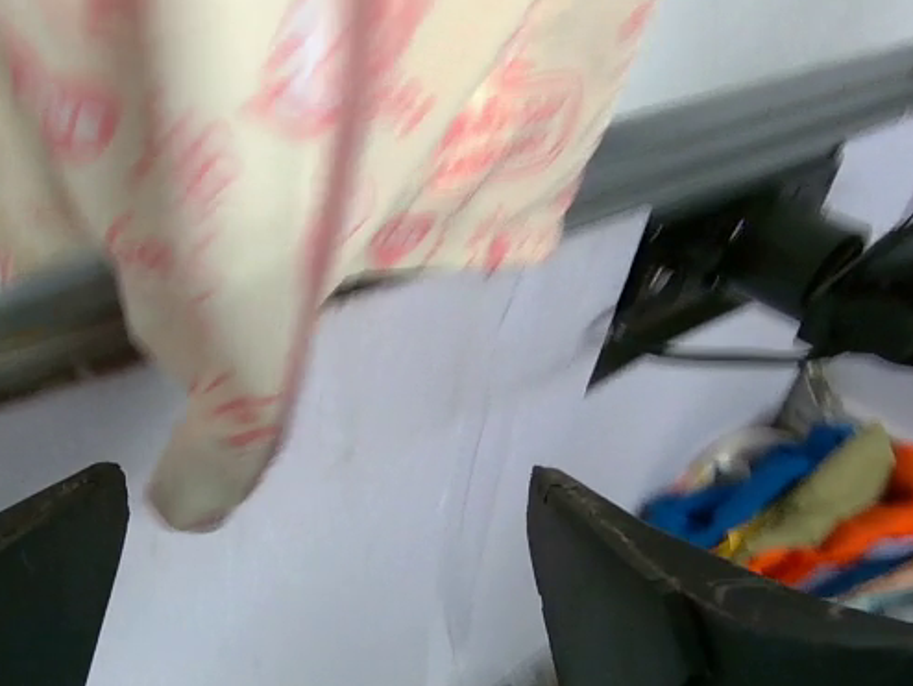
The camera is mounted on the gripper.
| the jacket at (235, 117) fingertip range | 8 centimetres |
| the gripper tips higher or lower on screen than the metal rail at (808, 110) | Lower |
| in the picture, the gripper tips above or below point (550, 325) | Below |
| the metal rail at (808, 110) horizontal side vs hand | Right |
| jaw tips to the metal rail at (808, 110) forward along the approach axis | 33 centimetres |
